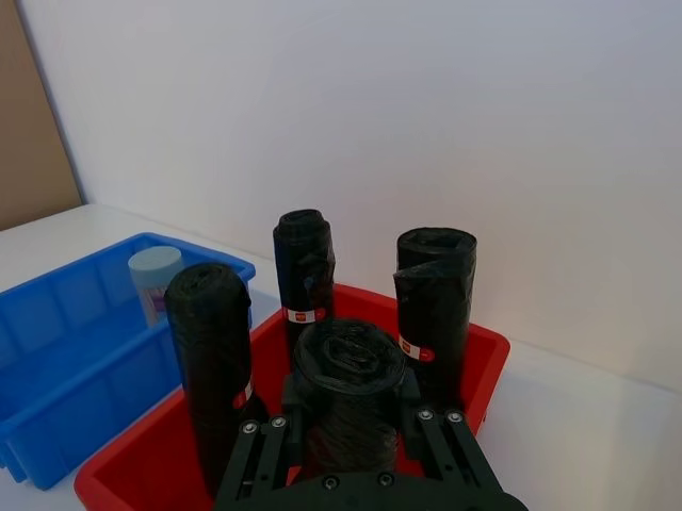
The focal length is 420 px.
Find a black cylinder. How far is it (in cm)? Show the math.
Pixel: (207, 295)
Edges: (183, 385), (250, 371)
Apparent size = sqrt((250 - 183)**2 + (385 - 371)**2) = 68 px
Actual size ~ 3.6 cm
Distance = focal length * actual size / apparent size = 420 * 3.6 / 68 = 22.2 cm
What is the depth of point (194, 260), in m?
0.455
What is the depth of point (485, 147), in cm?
36.0
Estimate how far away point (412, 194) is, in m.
0.419
